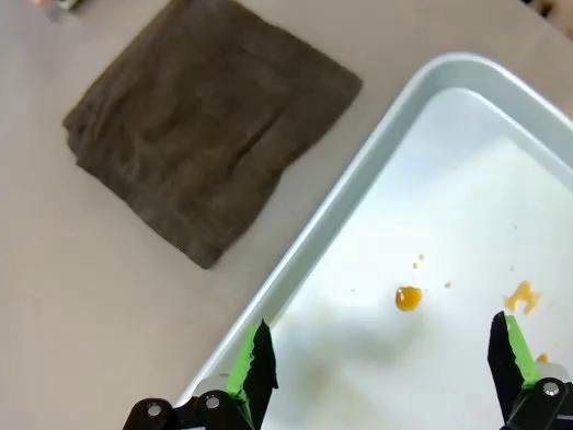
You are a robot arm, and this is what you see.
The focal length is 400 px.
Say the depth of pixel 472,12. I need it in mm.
268 mm.
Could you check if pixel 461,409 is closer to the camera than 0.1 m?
No.
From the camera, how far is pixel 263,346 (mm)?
128 mm.
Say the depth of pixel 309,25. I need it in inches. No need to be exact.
11 in.
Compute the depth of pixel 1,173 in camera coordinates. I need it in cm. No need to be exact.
27 cm.
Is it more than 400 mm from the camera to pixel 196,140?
No.
